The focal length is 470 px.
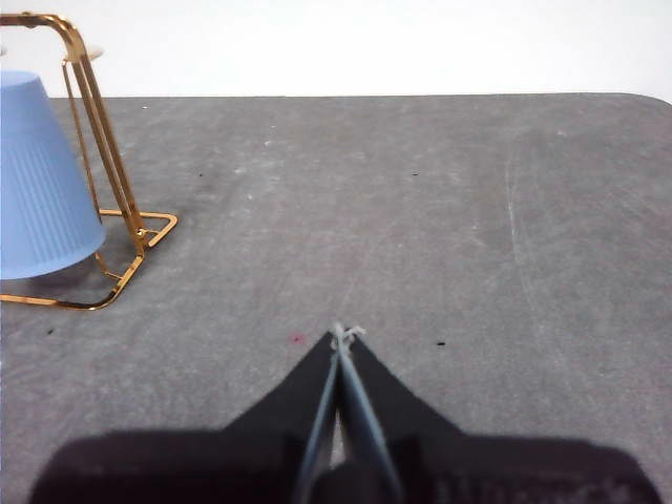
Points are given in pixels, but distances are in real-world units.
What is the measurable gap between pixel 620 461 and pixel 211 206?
41.9cm

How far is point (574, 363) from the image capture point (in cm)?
27.5

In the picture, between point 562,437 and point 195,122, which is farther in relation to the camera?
point 195,122

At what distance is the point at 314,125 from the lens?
0.61 m

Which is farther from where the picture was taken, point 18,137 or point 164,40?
point 164,40

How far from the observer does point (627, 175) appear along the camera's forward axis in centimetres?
47.4

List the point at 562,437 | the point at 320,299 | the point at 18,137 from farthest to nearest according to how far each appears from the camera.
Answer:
the point at 320,299 > the point at 18,137 > the point at 562,437

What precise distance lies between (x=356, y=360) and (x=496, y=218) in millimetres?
332

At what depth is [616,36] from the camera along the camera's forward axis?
2.163ft

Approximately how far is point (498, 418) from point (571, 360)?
0.215ft

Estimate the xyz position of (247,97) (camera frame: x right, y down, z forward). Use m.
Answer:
(-0.147, -0.233, 0.721)

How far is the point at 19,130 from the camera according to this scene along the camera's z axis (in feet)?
0.85

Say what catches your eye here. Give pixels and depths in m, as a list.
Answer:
- rack [106, 138]: 0.342 m
- cup [37, 179]: 0.270 m

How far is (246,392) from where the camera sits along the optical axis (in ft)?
0.86

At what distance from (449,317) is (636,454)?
4.77 inches

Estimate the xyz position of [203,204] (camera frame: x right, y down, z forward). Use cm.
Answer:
(-13.1, -4.3, 44.1)

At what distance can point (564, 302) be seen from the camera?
0.32 meters

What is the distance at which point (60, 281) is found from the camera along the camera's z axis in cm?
34.7
